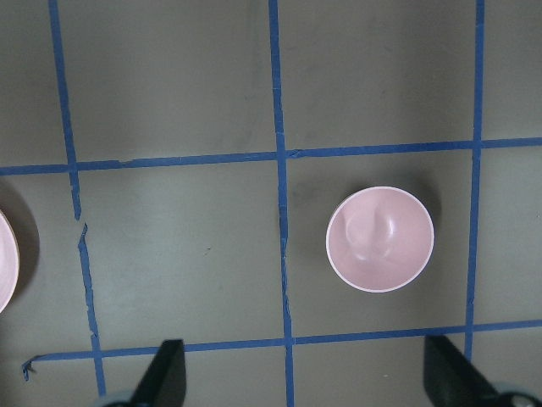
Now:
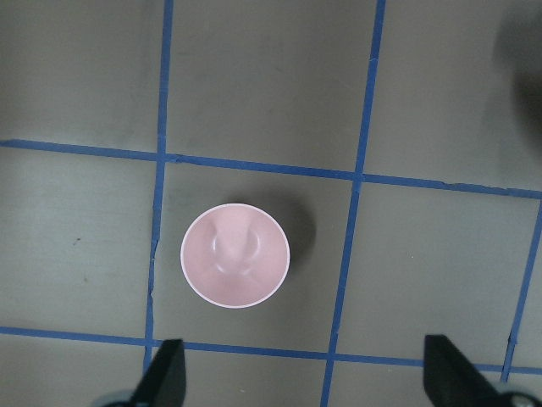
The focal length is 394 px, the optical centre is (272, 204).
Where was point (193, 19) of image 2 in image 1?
[298, 12]
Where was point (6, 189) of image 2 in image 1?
[133, 210]
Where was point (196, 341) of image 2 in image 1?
[334, 333]
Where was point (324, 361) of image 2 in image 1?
[463, 334]
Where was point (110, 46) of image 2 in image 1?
[220, 52]
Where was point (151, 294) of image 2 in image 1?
[285, 293]
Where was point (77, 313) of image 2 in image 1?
[215, 322]
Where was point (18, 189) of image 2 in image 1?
[145, 208]
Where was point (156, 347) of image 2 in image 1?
[296, 344]
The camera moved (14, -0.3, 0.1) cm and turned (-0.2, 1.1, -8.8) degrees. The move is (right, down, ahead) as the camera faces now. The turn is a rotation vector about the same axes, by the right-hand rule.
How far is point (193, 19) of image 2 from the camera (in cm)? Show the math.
In image 1: (298, 12)
Lens distortion: small
Without the rotation = (298, 12) rotated by (0.2, -1.1, 8.8) degrees = (320, 16)
Parallax in x = 320 − 193 = 127 px
Pixels from centre = 320 − 272 = 48 px
Depth = (focal length × move right − pixels from centre × move ahead) / parallax = (394 × 14 − 48 × 0.1) / 127 = (5516 − 4.8) / 127 = 5511.2 / 127 = 43.4 cm
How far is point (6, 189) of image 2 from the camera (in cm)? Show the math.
In image 1: (133, 210)
Lens distortion: small
Without the rotation = (133, 210) rotated by (0.2, -1.1, 8.8) degrees = (125, 187)
Parallax in x = 125 − 6 = 119 px
Pixels from centre = 125 − 272 = -147 px
Depth = (focal length × move right − pixels from centre × move ahead) / parallax = (394 × 14 − (-147) × 0.1) / 119 = (5516 − (-14.7)) / 119 = 5530.7 / 119 = 46.5 cm
